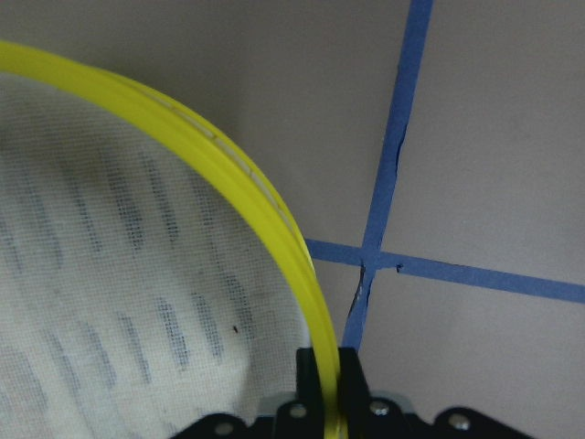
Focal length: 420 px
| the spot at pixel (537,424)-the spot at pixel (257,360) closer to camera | The spot at pixel (257,360) |
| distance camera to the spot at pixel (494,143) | 20.0cm |
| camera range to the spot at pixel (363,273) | 21.5cm |
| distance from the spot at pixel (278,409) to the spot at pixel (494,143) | 15.7cm |
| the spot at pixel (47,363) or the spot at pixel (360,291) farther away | The spot at pixel (360,291) |
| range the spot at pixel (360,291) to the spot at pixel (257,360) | 7.4cm |
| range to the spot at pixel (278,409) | 11.6cm |
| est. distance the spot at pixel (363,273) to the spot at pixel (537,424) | 13.8cm |
